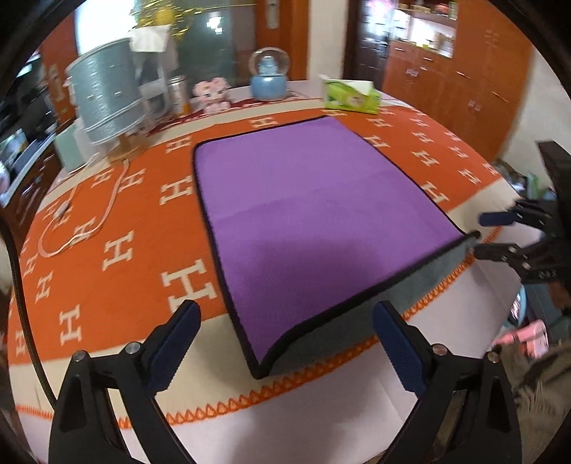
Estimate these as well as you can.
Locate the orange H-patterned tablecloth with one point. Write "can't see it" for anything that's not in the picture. (117, 286)
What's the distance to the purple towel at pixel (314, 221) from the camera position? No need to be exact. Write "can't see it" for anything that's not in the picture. 23 cm
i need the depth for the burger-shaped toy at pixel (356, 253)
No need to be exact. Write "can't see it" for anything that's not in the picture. can't see it
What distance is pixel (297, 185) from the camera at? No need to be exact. 26 cm
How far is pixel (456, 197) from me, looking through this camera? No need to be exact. 27 cm
